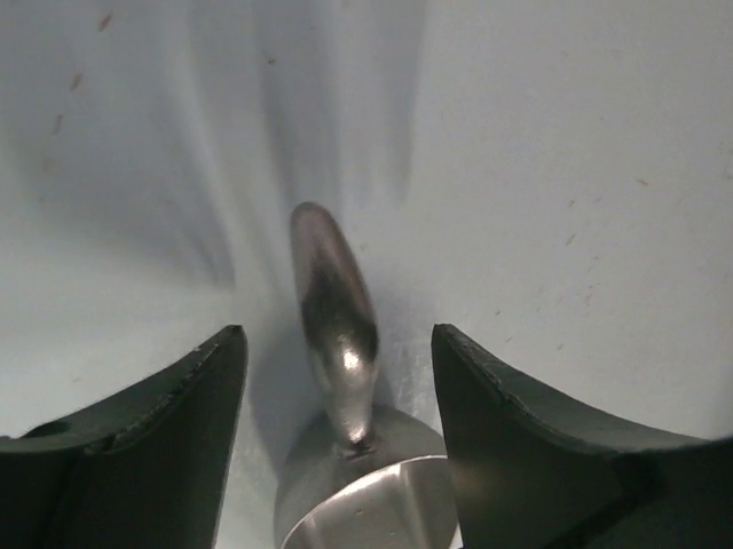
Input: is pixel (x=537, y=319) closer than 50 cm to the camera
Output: yes
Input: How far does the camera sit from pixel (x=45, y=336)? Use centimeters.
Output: 14.0 cm
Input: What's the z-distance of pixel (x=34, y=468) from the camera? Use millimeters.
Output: 47 mm
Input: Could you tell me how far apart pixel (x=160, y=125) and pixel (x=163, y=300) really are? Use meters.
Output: 0.054 m
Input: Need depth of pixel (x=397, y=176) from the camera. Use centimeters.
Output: 16.0 cm
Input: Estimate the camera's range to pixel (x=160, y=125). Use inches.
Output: 4.9 in
